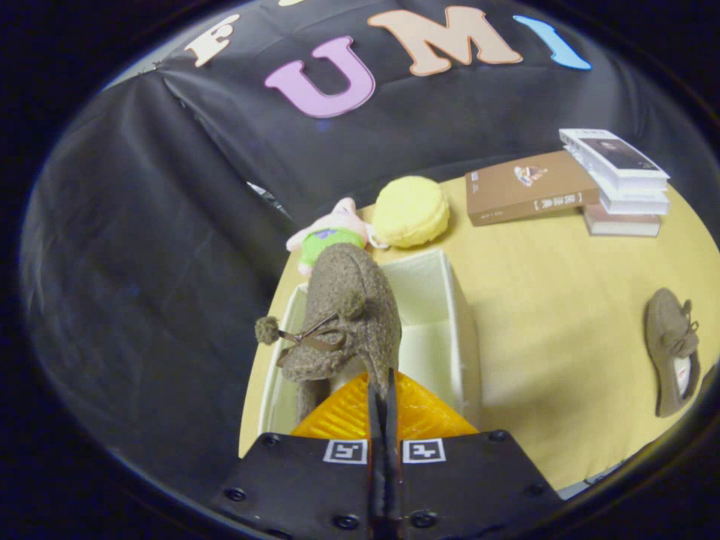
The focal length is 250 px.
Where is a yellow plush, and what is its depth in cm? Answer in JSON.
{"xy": [411, 214], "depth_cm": 43.6}
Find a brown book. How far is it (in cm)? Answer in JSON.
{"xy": [538, 184], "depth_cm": 37.4}
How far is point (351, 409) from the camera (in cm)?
9.9
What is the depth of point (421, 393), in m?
0.11
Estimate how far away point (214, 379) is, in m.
0.47
